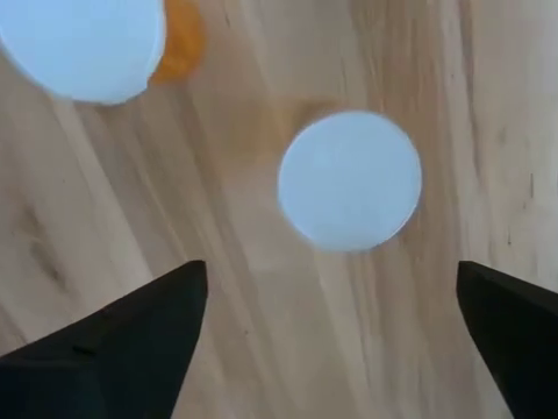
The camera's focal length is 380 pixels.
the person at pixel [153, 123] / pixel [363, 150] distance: Not in this picture
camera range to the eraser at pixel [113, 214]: Not in view
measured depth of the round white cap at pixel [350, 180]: 113 mm
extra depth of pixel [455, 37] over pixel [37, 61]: 51 mm
